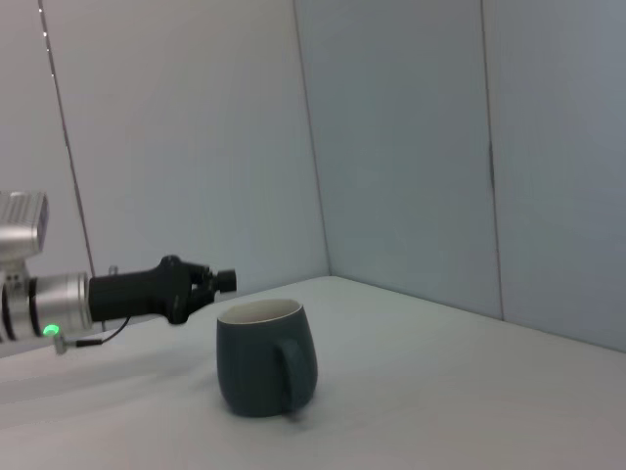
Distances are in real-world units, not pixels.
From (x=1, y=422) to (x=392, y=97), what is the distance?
58.6cm

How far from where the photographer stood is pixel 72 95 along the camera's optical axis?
82.8cm

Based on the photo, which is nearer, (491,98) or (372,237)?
(491,98)

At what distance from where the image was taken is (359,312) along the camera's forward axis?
799mm

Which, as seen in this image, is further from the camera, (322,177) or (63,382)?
(322,177)

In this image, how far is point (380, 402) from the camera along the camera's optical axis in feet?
1.727

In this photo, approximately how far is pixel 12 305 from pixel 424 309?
1.568ft

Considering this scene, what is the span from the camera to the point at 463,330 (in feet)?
2.244

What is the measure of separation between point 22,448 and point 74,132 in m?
0.461

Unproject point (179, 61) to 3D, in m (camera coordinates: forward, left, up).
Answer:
(0.892, 0.210, 0.262)

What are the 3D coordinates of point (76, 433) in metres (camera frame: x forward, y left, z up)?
(0.539, 0.219, -0.177)

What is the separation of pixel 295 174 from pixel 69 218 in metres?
0.357

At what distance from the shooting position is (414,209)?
798mm

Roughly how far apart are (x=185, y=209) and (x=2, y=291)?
39.2 centimetres

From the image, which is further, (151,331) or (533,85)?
(151,331)

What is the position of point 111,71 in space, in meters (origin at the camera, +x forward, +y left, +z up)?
(0.848, 0.296, 0.233)

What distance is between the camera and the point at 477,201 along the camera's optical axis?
2.273 feet

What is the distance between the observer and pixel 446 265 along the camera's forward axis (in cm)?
76.4

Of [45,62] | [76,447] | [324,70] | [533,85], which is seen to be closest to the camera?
[76,447]

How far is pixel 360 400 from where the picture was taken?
1.756ft

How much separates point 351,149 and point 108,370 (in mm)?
461

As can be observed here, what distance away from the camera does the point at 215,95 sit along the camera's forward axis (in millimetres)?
922

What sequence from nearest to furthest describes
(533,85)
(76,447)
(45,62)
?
(76,447), (533,85), (45,62)
